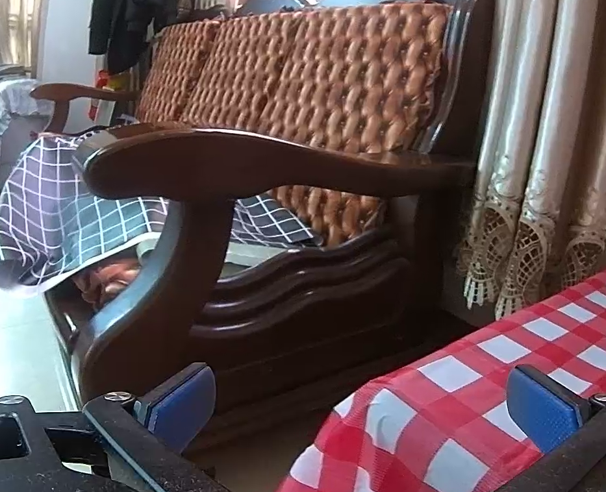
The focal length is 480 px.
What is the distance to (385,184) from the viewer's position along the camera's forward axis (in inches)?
24.85

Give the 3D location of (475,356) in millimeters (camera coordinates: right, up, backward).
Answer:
(120, -77, -318)

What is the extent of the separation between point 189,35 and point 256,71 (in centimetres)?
60.6

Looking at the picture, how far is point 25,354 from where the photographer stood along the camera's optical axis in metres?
1.063

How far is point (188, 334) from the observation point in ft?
1.800

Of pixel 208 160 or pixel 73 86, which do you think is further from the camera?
pixel 73 86

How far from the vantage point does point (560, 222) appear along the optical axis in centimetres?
62.8

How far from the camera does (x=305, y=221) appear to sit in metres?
0.907

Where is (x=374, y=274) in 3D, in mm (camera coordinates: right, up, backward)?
(109, -43, -736)

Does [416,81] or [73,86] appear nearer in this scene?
[416,81]

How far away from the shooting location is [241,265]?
0.671 m

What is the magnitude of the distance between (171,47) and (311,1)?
799mm

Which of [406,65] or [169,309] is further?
[406,65]

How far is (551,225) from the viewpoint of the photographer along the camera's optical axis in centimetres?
60.7

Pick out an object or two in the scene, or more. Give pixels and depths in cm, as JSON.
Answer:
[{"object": "red checked tablecloth", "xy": [590, 362], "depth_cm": 31.5}, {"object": "wooden sofa", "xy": [298, 154], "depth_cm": 52.4}]

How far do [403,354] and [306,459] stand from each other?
0.491m

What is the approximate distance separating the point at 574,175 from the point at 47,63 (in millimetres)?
2728

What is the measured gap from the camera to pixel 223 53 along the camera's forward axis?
1.354 metres
